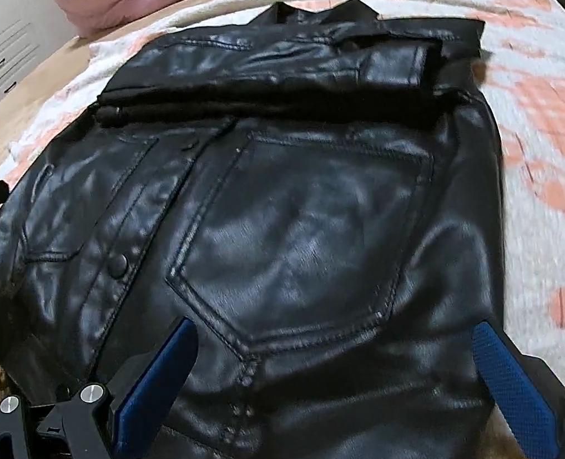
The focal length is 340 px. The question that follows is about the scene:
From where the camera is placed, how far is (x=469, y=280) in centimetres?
12.9

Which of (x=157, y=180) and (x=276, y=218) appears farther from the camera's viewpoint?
(x=157, y=180)

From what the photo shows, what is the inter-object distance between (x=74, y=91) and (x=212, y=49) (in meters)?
0.354

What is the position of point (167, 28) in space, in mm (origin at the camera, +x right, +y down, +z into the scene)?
(-253, -407, 586)

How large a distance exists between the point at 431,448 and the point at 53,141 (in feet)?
1.475

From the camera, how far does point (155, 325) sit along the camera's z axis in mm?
174

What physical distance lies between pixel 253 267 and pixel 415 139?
0.139 m

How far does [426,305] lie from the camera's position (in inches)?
5.23

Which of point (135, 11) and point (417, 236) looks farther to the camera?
point (135, 11)

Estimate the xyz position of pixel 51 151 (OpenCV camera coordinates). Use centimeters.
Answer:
(-27.6, -8.8, 32.6)

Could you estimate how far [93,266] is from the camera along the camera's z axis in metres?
0.209

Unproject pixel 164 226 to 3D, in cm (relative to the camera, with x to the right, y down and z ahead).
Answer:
(-7.6, -0.2, 21.0)

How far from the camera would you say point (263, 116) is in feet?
0.906

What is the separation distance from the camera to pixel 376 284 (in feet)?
0.495

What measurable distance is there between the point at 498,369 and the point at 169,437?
14.6cm

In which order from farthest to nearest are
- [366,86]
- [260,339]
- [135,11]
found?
[135,11], [366,86], [260,339]

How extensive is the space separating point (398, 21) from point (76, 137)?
1.292 ft

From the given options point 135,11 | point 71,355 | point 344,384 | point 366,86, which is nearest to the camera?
point 344,384

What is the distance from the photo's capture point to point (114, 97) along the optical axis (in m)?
0.341

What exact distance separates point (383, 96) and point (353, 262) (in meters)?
0.129

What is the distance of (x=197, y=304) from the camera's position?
0.174m

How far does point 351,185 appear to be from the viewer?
19.8cm

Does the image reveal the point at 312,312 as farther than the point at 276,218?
No
